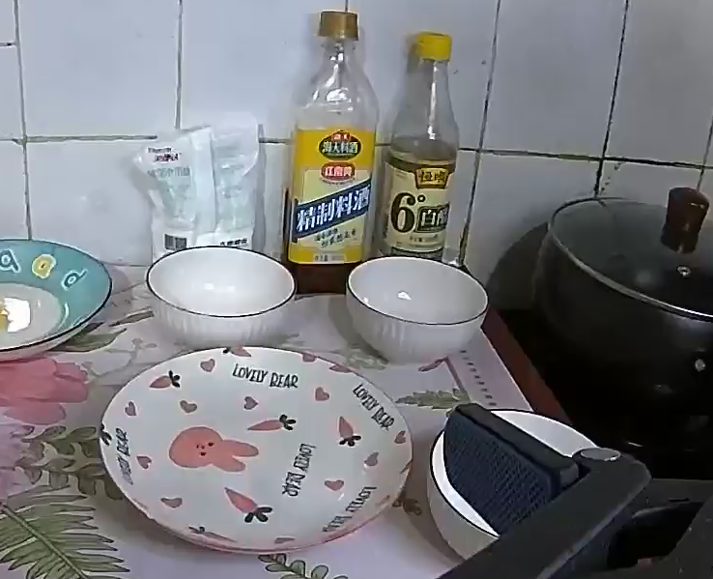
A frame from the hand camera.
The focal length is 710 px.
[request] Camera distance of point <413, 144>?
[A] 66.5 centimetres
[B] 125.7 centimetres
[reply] A
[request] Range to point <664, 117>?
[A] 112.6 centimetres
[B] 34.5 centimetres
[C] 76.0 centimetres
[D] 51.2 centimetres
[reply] C
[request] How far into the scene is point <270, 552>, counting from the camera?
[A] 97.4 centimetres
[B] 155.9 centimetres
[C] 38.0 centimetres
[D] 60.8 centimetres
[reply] C
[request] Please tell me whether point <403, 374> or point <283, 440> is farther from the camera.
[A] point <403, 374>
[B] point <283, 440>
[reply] A
